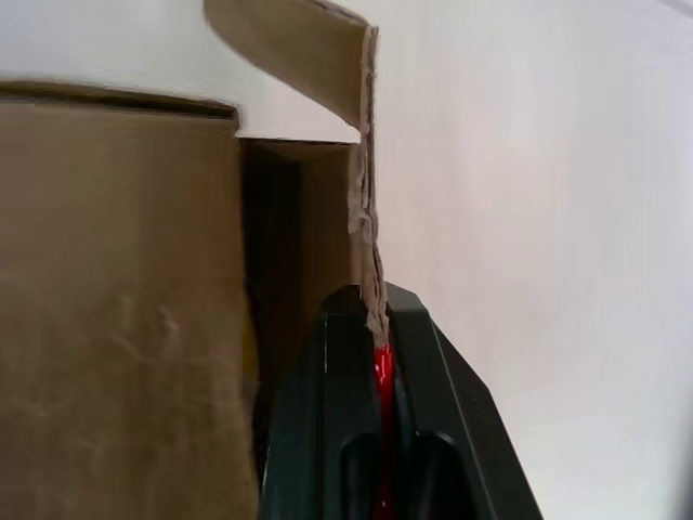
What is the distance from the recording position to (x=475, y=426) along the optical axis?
0.196ft

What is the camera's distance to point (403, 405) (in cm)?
6.2

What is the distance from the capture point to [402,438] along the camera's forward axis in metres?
0.060

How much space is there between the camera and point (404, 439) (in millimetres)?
60

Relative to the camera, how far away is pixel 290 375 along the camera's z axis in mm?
64

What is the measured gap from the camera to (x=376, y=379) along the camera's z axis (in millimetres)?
62

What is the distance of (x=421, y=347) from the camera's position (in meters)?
0.068
